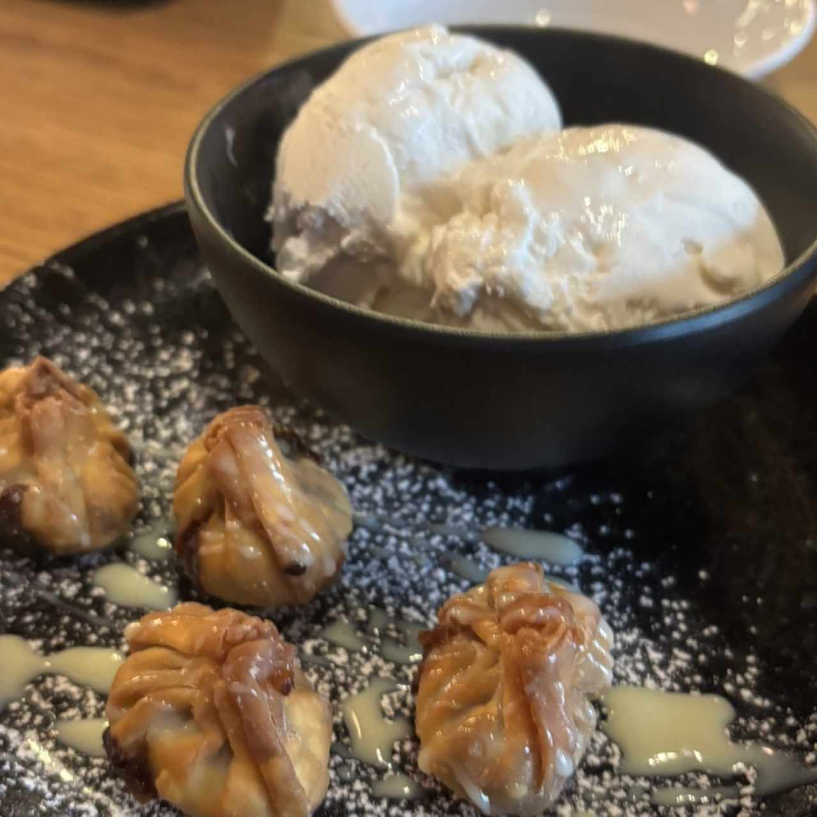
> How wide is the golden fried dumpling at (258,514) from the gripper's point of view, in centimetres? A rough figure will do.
3
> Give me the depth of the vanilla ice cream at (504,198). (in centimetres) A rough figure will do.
24
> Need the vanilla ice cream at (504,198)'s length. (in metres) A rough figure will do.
0.09
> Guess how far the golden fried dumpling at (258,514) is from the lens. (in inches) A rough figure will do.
9
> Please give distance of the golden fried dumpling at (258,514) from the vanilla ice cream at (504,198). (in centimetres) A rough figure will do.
7
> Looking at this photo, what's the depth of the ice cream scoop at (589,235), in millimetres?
234
